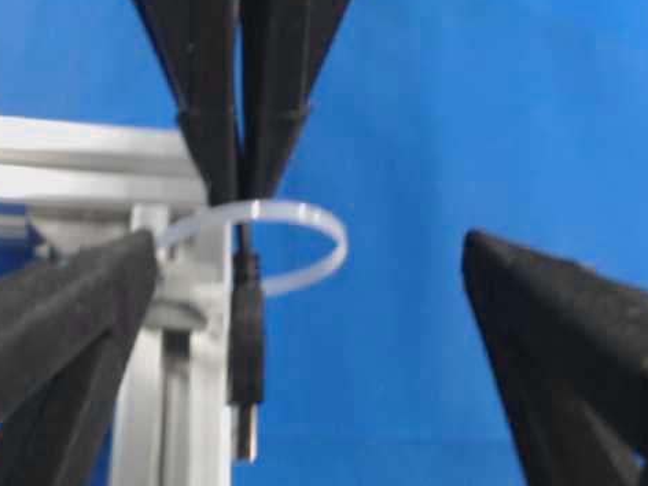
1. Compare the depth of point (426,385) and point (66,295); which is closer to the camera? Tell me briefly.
Point (66,295).
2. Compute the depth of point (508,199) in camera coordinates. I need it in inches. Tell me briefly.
It's roughly 12.8 inches from the lens.
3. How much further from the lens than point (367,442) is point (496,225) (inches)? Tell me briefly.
Looks like 2.2 inches.
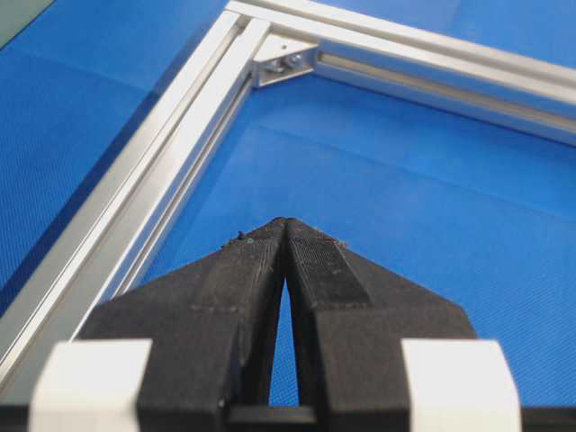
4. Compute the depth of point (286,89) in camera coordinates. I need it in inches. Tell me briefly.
It's roughly 12.8 inches from the lens.
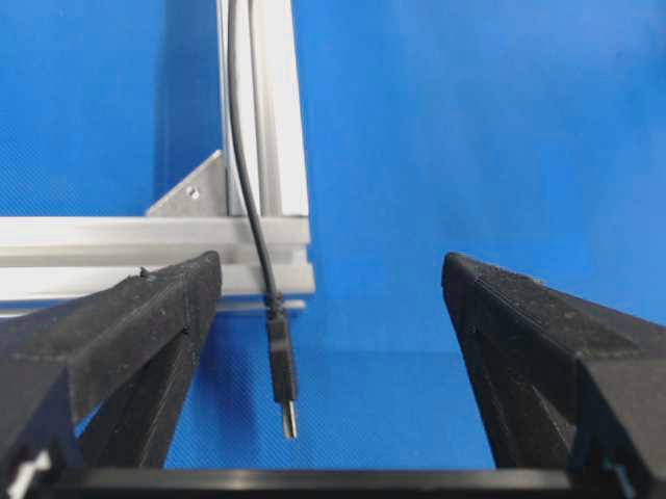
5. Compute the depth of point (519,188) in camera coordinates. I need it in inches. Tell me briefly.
It's roughly 11.3 inches from the lens.
